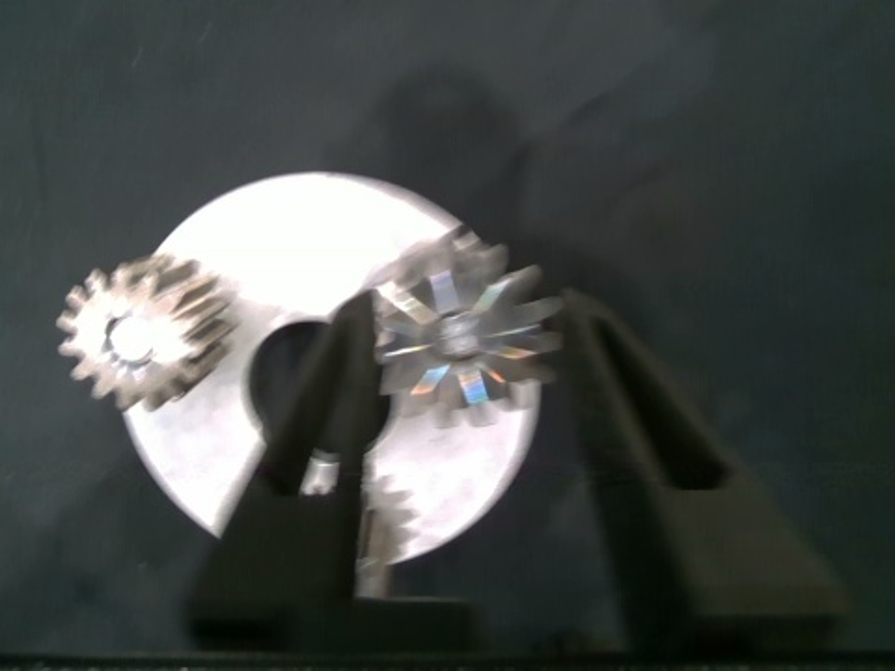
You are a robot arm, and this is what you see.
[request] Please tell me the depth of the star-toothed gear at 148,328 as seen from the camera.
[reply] about 17.3 cm
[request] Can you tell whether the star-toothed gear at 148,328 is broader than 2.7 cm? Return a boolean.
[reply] true
